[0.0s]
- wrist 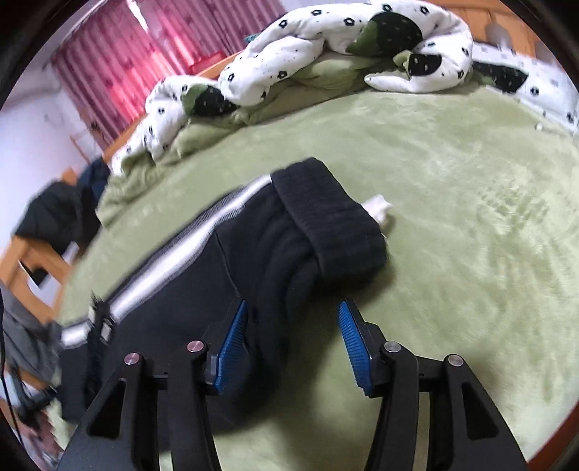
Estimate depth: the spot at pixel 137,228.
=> Approximately 0.488 m.
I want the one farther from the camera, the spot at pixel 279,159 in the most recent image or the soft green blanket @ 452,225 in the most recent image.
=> The spot at pixel 279,159 in the most recent image.
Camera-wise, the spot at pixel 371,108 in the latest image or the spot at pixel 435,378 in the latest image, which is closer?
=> The spot at pixel 435,378 in the latest image.
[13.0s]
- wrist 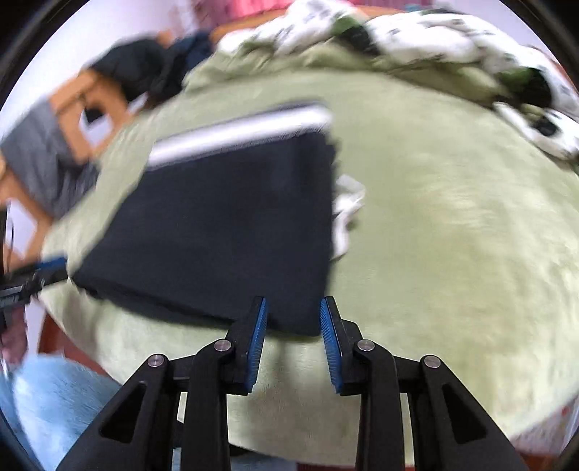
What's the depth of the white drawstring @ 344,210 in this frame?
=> Approximately 0.185 m.
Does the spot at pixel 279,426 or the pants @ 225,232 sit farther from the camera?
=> The pants @ 225,232.
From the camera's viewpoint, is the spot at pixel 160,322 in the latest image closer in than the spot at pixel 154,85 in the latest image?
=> Yes.
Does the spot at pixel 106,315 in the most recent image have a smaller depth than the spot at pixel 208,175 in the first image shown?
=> Yes.
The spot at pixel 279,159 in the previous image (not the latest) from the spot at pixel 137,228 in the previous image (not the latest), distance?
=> Approximately 0.422 m.
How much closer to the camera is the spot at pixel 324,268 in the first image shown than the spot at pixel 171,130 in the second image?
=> 0.339 m.
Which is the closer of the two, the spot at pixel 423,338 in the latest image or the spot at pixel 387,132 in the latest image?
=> The spot at pixel 423,338 in the latest image.
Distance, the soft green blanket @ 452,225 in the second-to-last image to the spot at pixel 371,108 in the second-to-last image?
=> Approximately 0.329 m.
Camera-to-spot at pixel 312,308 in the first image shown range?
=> Approximately 0.175 m.
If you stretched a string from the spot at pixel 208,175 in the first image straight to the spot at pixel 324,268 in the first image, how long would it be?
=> Approximately 0.422 m.
